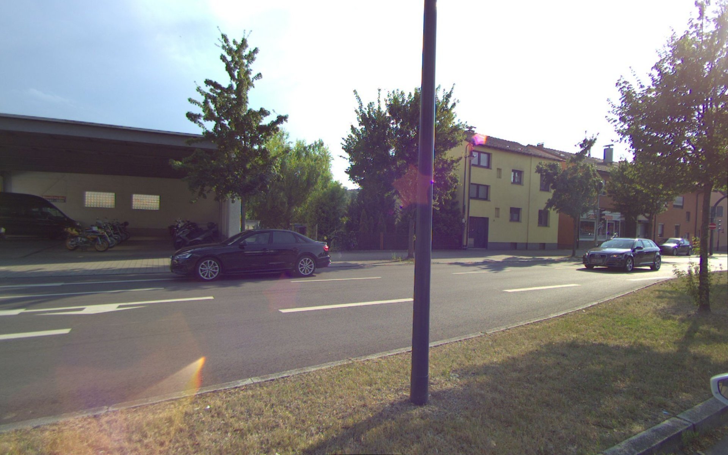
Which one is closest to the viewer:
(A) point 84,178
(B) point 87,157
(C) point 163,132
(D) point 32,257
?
(D) point 32,257

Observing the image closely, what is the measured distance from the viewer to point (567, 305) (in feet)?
24.5

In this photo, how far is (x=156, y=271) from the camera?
11438mm

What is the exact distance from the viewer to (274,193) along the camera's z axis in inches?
1062

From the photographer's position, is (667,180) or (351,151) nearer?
(667,180)

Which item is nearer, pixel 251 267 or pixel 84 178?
pixel 251 267

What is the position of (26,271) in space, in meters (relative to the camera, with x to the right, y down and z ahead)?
(-9.70, 1.14, 10.65)

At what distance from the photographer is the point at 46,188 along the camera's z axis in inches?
1157

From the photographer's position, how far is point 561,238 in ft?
111

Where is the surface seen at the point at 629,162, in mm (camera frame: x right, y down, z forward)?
(5233, -1300, 7431)

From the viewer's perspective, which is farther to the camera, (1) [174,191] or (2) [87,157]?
(1) [174,191]

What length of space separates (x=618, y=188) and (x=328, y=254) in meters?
27.4

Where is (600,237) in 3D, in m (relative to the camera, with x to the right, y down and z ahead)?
(21.84, 0.67, 34.95)

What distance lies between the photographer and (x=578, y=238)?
33272mm

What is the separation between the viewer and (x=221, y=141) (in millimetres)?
13884

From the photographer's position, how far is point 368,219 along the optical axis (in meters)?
22.5

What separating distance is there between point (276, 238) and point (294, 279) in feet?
5.92

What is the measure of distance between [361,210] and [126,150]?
1256 cm

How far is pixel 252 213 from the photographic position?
30.8 m

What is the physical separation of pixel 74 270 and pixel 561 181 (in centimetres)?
2432

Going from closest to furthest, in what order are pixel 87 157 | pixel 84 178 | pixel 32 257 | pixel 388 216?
pixel 32 257, pixel 87 157, pixel 388 216, pixel 84 178

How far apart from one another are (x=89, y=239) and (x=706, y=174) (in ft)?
68.8

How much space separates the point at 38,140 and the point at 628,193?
37194mm
